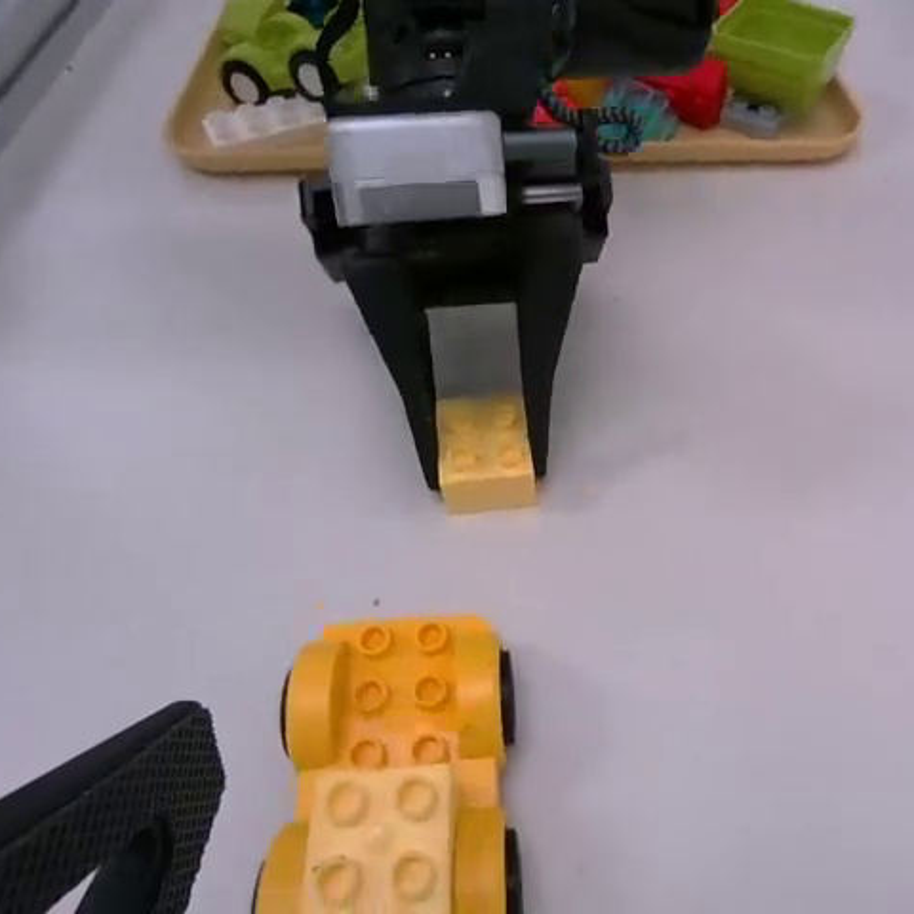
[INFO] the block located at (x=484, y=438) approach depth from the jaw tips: 16.6 cm
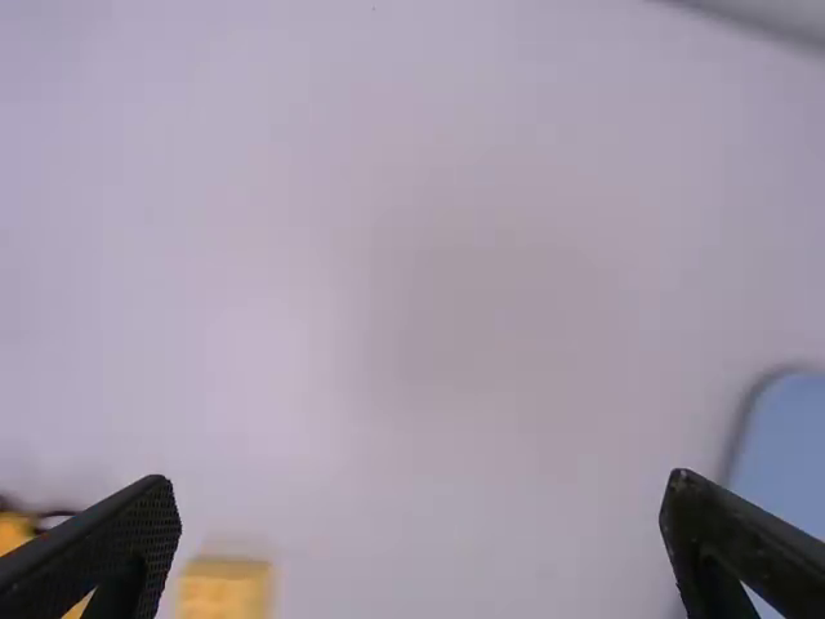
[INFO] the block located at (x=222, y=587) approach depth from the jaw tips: 11.5 cm
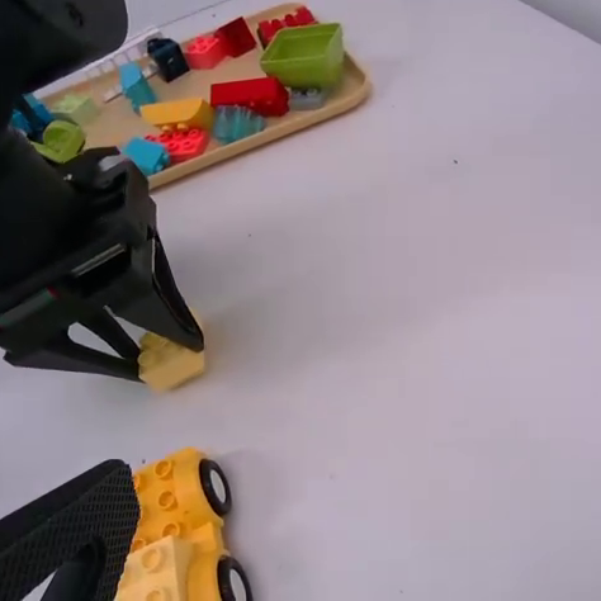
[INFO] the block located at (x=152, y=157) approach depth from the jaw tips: 35.9 cm
